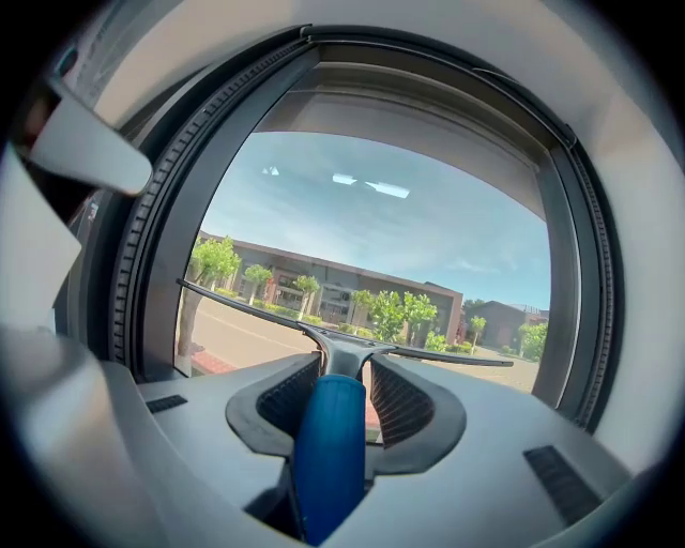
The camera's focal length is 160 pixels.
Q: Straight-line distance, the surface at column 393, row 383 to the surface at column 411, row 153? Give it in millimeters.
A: I'd say 2064 millimeters.
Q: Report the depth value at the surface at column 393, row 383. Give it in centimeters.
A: I'd say 7.2 centimeters.
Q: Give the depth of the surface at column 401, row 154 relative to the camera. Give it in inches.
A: Depth: 57.6 inches.
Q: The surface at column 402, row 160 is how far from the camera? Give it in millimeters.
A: I'd estimate 1477 millimeters.
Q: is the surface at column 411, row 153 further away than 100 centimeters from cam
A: yes
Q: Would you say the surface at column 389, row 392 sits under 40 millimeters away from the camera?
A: no
